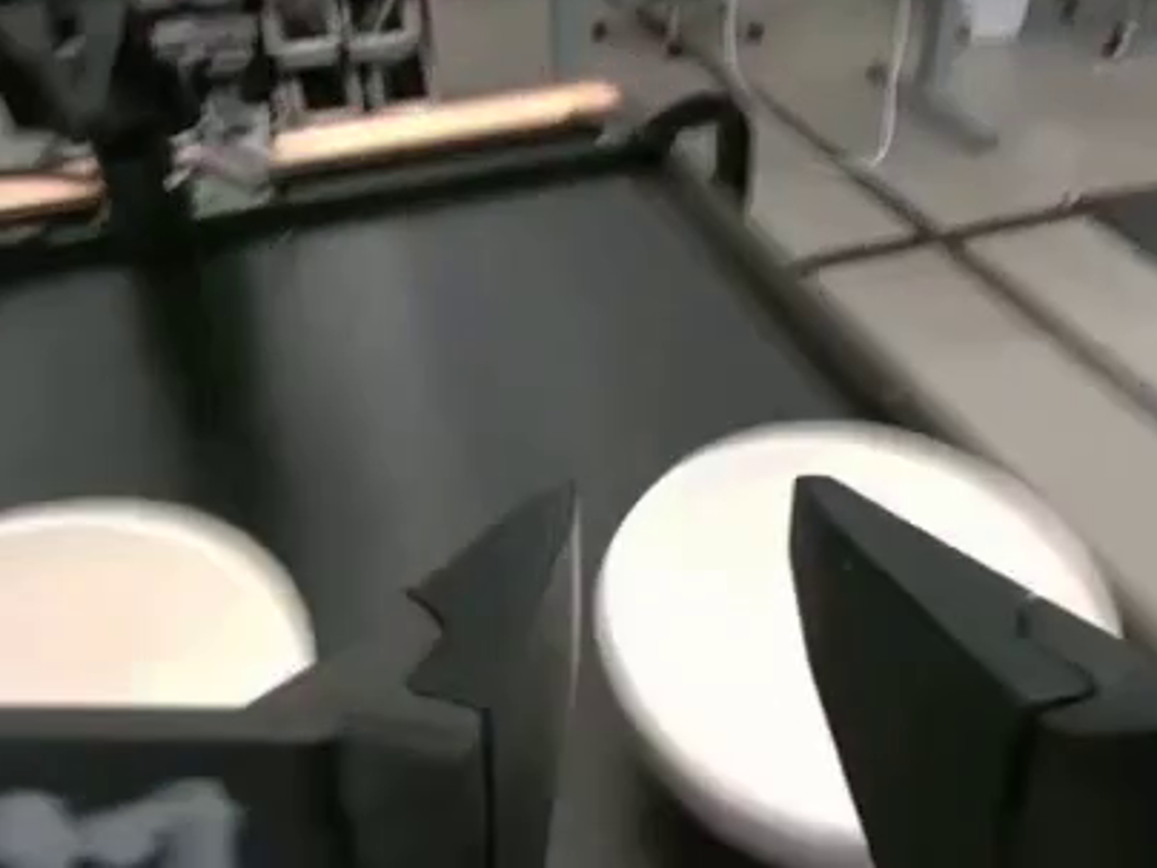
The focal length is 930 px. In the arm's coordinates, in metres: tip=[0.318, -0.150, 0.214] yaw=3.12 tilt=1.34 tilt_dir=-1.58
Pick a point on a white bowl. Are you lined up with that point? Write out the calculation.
White bowl: at (700, 643)
Going straight down, the gripper lands: below the picture
Gap right in the picture ≈ 0.015 m
Gap up in the picture ≈ 0.103 m
Picture right, in the arm's axes = (cos(yaw), sin(yaw)) = (cos(3.12), sin(3.12)) = (-1.000, 0.022)
Picture up, in the arm's axes = (-sin(yaw), cos(yaw)) = (-0.022, -1.000)
Move = gap right * picture right + gap up * picture up = 0.015 * (-1.000, 0.022) + 0.103 * (-0.022, -1.000) = (-0.017, -0.103) m
Target = tip + move = (0.318, -0.150) + (-0.017, -0.103) = (0.301, -0.253) m
Length of the move = sqrt((-0.017)^2 + (-0.103)^2) = 0.104 m
Lined up (within 0.02 m)? 0.104 >= 0.02, so no
